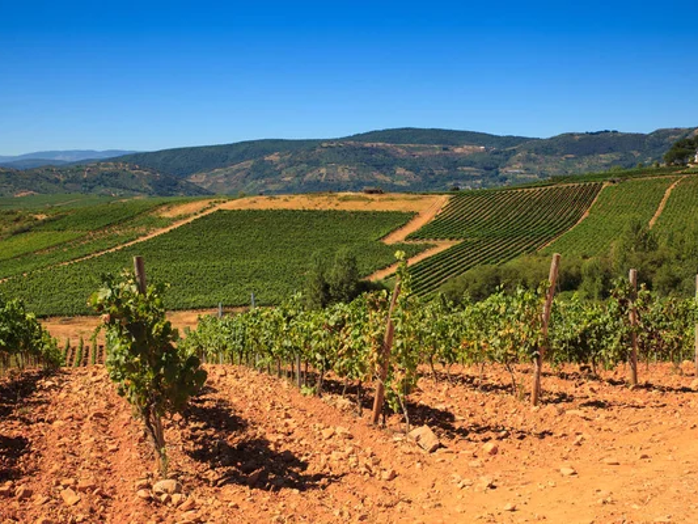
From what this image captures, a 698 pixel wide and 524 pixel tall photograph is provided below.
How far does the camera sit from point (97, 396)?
11.5 m

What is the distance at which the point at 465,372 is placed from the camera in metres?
16.8

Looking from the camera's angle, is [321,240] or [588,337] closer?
[588,337]

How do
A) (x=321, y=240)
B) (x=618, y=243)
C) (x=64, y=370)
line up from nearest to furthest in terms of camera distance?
1. (x=64, y=370)
2. (x=618, y=243)
3. (x=321, y=240)

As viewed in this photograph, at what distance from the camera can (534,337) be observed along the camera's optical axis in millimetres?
11837

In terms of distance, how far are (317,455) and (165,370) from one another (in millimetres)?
2781

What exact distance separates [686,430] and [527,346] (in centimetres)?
346

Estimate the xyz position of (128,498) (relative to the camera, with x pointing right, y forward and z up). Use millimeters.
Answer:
(-2760, 7318, -2967)

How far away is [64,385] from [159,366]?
5.86 metres

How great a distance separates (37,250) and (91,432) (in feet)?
254

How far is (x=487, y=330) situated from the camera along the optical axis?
15.5 m

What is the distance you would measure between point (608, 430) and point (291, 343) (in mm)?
7204

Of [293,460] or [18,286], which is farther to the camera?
[18,286]

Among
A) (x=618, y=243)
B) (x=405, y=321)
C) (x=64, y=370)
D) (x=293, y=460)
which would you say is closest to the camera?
(x=293, y=460)

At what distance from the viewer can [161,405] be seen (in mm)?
8020

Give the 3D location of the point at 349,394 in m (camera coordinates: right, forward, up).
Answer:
(0.00, 13.40, -3.06)

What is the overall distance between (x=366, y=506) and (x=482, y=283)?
4226 cm

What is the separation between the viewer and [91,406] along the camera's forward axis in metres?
10.8

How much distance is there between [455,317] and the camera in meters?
17.2

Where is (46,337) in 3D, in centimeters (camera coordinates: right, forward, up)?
(-1193, 2303, -297)

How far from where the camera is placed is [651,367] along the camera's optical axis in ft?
54.9

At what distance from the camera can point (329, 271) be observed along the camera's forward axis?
50640 millimetres

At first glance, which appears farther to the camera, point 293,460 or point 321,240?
point 321,240
